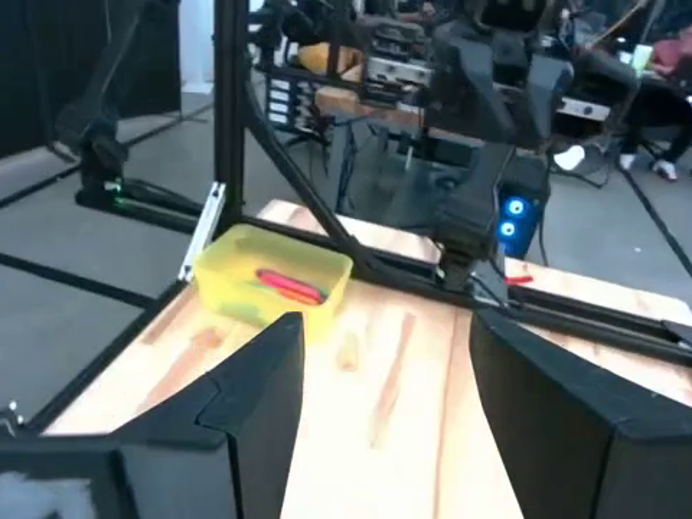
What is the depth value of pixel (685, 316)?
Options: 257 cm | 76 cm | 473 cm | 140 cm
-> 76 cm
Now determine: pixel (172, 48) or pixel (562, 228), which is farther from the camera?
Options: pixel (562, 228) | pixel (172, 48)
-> pixel (172, 48)
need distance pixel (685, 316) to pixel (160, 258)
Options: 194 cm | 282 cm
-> 194 cm
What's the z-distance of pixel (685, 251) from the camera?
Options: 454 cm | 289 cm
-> 289 cm
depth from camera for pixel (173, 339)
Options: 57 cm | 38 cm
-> 57 cm
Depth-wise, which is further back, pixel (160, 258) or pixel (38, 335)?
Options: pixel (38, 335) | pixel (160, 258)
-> pixel (160, 258)
